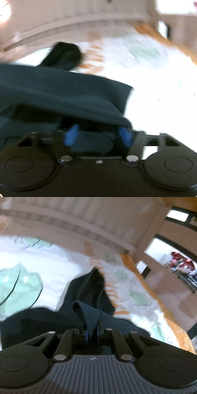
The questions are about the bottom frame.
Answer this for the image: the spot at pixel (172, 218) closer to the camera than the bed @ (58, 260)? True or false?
False.
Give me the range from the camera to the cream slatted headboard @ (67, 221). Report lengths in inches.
Looks like 32.4 inches.
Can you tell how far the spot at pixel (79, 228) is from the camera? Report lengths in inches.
It's 36.0 inches away.
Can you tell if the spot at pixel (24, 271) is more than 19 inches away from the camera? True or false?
False.
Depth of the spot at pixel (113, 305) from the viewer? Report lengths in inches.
It's 18.5 inches away.
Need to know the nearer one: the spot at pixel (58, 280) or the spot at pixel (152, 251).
The spot at pixel (58, 280) is nearer.
